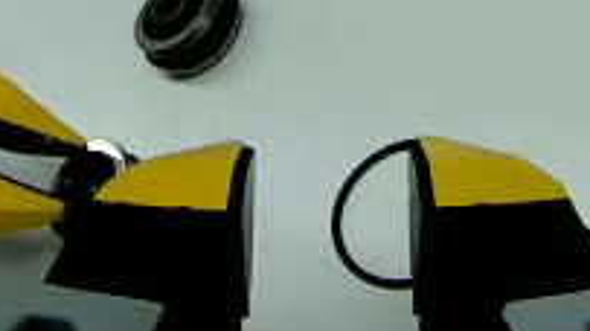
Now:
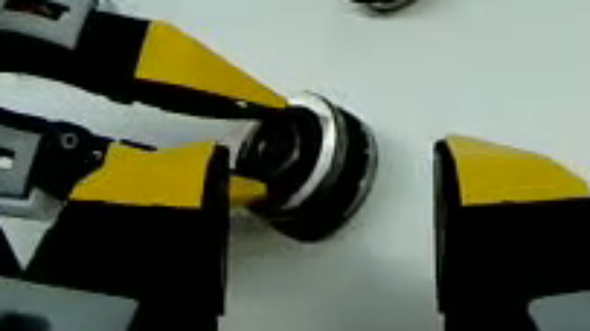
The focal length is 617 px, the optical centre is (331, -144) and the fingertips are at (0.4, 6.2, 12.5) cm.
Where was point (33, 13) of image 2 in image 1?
out of view
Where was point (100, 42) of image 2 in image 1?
out of view
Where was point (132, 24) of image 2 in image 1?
out of view
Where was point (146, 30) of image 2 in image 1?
out of view
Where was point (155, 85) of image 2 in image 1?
out of view
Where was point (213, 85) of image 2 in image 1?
[29, 123]
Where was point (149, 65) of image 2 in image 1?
out of view
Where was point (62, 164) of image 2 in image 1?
out of view
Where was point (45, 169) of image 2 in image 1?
out of view
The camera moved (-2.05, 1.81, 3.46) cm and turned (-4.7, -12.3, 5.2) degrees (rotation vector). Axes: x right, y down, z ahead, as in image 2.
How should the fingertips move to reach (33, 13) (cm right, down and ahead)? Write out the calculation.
Same point in image 1: out of view, so can't triangulate
Depth by eye ~ 18.2 cm
Right of the camera ~ -9.8 cm
Down from the camera ~ 5.2 cm
Offset = (right, down, depth) - fingertips = (-9.8, 5.2, 18.2) - (0.4, 6.2, 12.5) = (-10.2, -1.0, 5.7) cm
Is that point where the fingertips would close? no
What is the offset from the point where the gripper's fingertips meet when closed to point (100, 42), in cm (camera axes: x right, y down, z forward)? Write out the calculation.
Same point in image 1: out of view, so can't triangulate
Depth by eye ~ 17.6 cm
Right of the camera ~ -7.2 cm
Down from the camera ~ 5.8 cm
Offset = (right, down, depth) - fingertips = (-7.2, 5.8, 17.6) - (0.4, 6.2, 12.5) = (-7.6, -0.4, 5.1) cm
Is that point where the fingertips would close? no
